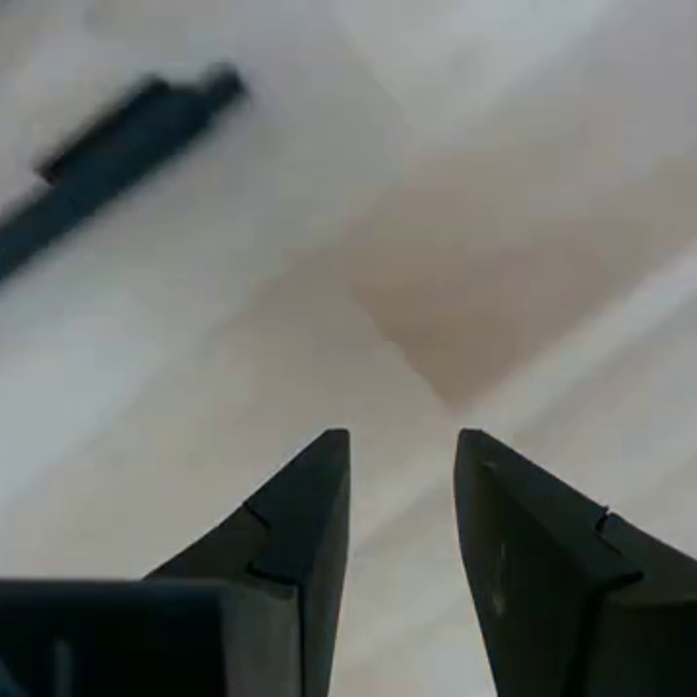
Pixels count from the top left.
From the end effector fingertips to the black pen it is 0.076 m.
